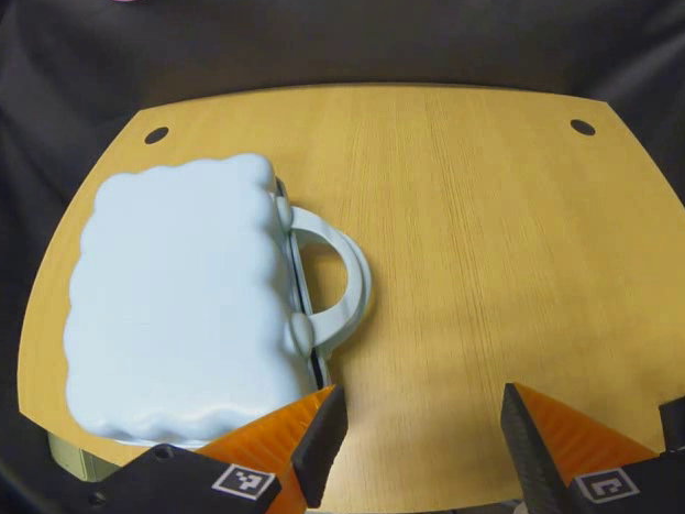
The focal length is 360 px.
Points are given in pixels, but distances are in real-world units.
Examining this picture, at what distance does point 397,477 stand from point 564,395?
7.37 inches

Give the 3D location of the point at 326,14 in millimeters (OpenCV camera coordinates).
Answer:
(-62, -472, 480)

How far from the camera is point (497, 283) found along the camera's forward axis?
1.171 feet

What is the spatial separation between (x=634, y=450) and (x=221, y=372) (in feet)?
0.762

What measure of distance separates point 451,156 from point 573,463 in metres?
0.484

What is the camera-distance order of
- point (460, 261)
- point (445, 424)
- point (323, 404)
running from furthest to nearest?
point (460, 261) > point (445, 424) > point (323, 404)

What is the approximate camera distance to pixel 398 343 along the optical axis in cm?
33.5

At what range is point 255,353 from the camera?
0.748ft

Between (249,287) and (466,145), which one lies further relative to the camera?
(466,145)

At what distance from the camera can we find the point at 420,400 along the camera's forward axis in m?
0.300

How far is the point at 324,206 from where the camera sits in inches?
17.66

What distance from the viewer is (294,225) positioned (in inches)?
13.66

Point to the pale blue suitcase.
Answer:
(184, 298)

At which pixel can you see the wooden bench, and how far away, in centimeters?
(496, 264), 37.1 centimeters

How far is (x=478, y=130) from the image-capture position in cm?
51.2

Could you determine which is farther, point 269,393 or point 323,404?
point 269,393

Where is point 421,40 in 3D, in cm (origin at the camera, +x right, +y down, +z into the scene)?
(11.6, -44.4, 51.1)

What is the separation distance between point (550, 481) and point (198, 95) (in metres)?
0.869

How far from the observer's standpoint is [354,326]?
31.6 centimetres
